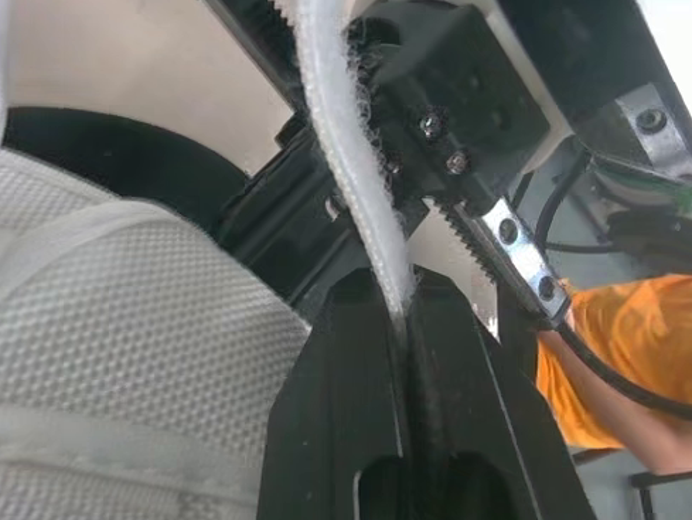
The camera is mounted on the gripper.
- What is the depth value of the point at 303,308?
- Measured from the camera, the point at 303,308 is 10.9 cm away.
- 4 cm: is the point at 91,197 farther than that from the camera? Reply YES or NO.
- YES
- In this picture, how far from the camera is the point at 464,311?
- Measured from the camera, the point at 464,311 is 7.5 cm away.
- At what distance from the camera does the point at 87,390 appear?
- Along the camera's viewing axis, the point at 87,390 is 7.5 cm out.
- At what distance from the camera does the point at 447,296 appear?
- In camera coordinates, the point at 447,296 has a depth of 7.8 cm.
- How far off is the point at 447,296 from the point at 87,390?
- Measured in 3D, the distance from the point at 87,390 to the point at 447,296 is 5.2 cm.
